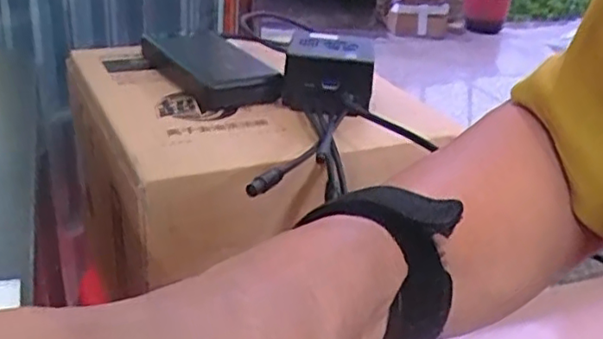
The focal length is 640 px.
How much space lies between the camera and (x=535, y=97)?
28.9 centimetres

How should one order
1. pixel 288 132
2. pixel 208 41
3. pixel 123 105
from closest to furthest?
pixel 288 132
pixel 123 105
pixel 208 41

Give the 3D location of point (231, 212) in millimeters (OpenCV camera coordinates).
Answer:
(-49, 30, 449)

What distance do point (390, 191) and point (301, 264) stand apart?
5.7 centimetres

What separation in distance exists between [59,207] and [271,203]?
17.42 inches

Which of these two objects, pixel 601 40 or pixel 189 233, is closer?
pixel 601 40

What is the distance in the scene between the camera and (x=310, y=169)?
0.461 meters

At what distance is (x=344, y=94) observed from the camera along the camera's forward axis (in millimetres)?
511

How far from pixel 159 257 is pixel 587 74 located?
0.292 m

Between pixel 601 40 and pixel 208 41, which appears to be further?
pixel 208 41

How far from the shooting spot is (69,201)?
799 mm

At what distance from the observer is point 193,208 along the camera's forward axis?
0.437 m

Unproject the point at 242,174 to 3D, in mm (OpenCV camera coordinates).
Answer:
(-41, 3, 441)

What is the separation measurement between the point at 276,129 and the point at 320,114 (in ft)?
0.150

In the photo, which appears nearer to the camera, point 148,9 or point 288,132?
point 288,132

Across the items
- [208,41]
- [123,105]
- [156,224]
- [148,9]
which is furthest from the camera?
[148,9]

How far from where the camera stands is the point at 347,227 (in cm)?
18.8

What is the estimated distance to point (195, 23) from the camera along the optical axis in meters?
0.829

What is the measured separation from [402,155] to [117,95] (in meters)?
0.255

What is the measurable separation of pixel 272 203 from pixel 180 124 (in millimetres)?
100

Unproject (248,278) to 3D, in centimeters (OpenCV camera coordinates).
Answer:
(-1.3, 2.6, 15.5)

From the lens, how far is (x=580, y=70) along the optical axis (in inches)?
10.71

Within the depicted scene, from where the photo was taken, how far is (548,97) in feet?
0.923
